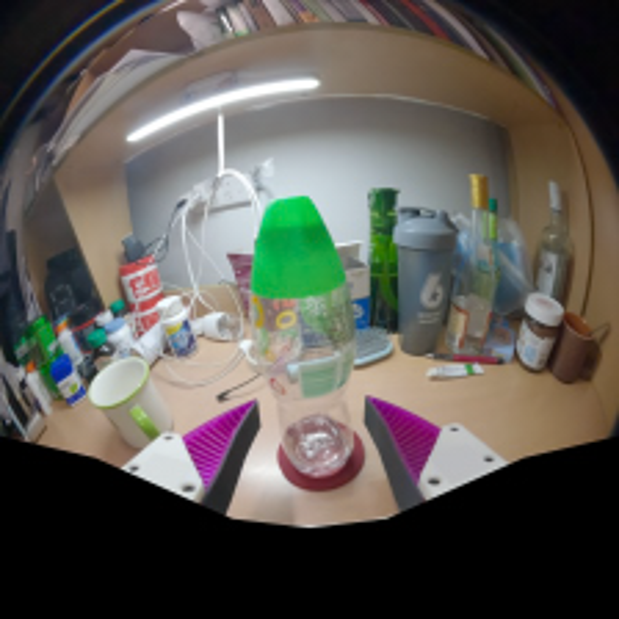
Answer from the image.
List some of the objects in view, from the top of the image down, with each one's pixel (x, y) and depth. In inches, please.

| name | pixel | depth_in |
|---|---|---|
| green glass bottle | [382, 200] | 13.5 |
| gray shaker bottle | [426, 241] | 10.4 |
| clear bottle with green cap | [487, 269] | 10.6 |
| red canister | [139, 280] | 16.9 |
| clear bottle with green cap | [117, 308] | 16.5 |
| clear bottle with green cap | [302, 310] | 4.8 |
| clear bottle with gold cap | [468, 319] | 11.9 |
| white tube | [446, 371] | 11.8 |
| white and green mug | [125, 391] | 9.7 |
| dark red coaster | [313, 484] | 7.2 |

